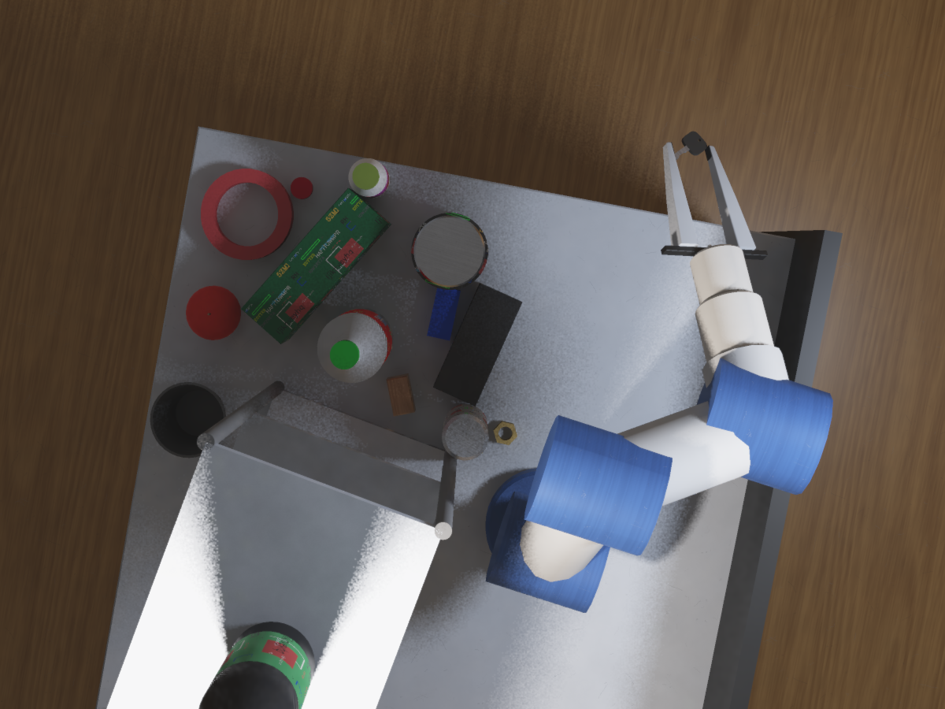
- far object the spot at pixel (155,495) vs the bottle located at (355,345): The spot at pixel (155,495)
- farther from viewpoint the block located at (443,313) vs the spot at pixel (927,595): The spot at pixel (927,595)
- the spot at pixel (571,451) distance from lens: 1.68 metres
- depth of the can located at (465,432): 2.04 metres
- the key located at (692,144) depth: 1.90 metres
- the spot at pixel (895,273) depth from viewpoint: 2.92 metres
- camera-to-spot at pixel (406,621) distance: 1.59 metres
